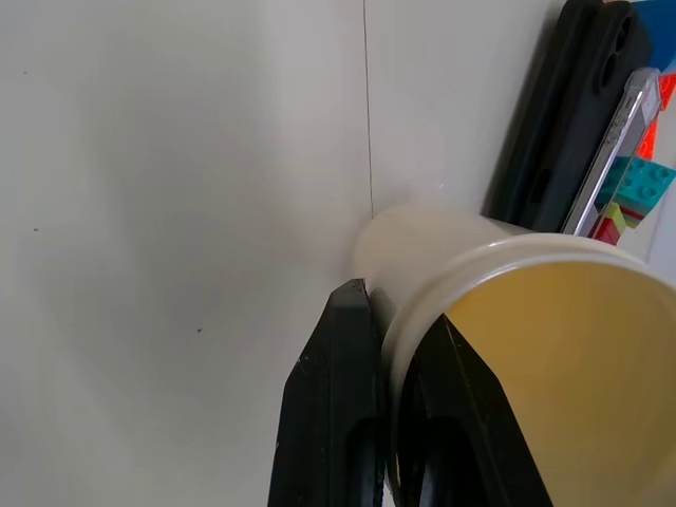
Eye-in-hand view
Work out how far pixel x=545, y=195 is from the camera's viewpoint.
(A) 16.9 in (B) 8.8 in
B
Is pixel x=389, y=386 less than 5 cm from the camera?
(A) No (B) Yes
A
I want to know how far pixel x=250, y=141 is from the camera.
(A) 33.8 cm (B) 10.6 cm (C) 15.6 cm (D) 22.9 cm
C
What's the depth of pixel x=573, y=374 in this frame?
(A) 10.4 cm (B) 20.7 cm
A
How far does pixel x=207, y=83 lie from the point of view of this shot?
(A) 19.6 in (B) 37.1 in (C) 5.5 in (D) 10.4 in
C
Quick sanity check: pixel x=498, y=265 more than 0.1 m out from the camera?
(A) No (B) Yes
A
